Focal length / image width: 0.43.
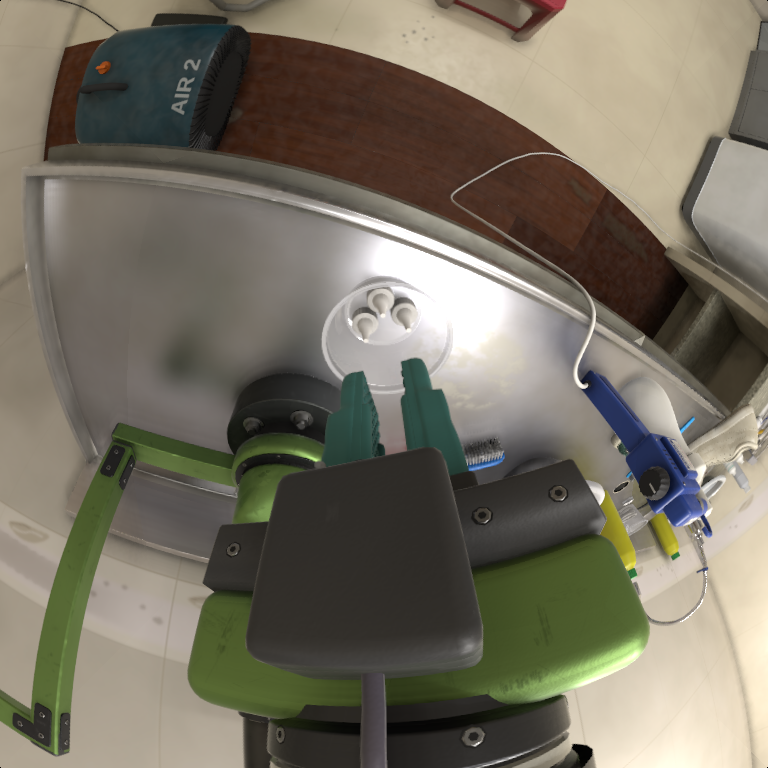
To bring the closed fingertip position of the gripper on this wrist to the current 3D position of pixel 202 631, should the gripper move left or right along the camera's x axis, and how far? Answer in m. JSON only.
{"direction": "left", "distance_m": 0.042}

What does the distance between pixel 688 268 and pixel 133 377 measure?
183.2cm

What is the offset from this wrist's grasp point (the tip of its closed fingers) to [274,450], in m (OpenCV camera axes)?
(-0.111, 0.063, 0.149)

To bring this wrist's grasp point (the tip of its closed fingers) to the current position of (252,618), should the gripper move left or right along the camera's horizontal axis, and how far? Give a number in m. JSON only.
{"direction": "left", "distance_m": 0.020}

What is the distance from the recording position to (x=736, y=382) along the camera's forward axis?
36.83 inches

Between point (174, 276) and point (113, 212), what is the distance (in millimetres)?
105

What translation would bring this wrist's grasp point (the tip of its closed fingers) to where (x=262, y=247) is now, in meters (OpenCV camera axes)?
(-0.116, -0.131, 0.116)

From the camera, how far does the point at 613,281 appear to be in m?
1.15

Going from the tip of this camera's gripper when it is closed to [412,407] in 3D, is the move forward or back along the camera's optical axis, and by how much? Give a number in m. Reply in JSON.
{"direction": "back", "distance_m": 0.040}

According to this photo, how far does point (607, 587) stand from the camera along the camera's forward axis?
40 mm

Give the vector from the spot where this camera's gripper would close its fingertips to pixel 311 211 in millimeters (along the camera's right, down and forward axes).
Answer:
(-66, -154, 97)

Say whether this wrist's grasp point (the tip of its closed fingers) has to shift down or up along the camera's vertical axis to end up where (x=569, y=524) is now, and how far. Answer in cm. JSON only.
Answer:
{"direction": "down", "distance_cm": 2.6}

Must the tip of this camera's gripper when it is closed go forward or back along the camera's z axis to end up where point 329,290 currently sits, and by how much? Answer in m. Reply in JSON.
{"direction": "forward", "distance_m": 0.152}

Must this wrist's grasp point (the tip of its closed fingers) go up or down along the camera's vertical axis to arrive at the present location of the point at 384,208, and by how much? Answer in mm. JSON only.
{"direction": "up", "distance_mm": 168}

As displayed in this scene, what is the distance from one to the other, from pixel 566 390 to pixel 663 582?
1.10m

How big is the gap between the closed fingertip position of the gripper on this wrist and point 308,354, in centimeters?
22.0

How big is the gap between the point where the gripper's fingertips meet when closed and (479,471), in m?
0.44

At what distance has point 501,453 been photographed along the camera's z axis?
454 mm

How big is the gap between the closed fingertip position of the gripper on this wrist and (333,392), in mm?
228

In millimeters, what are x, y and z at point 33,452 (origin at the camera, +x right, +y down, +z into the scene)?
(-733, 143, 387)
